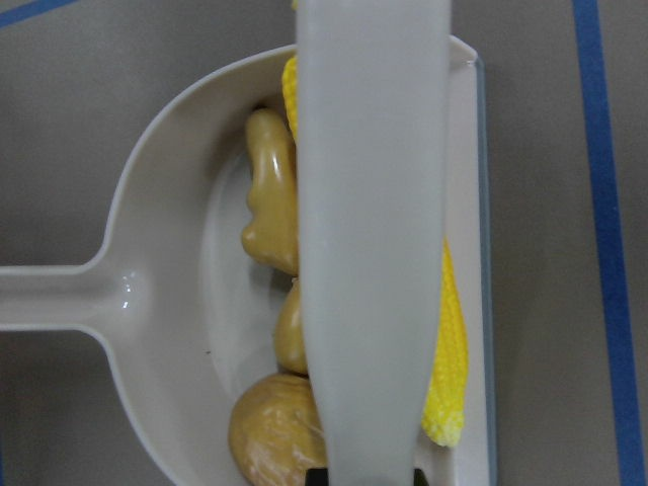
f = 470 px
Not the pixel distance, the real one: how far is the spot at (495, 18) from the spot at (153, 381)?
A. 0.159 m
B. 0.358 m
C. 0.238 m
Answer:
C
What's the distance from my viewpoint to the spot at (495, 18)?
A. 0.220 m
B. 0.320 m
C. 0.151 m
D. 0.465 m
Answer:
A
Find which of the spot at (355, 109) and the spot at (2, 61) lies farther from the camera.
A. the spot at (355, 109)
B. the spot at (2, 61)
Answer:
B
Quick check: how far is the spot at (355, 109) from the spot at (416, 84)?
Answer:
0.015 m
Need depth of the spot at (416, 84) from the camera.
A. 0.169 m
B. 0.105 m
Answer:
B
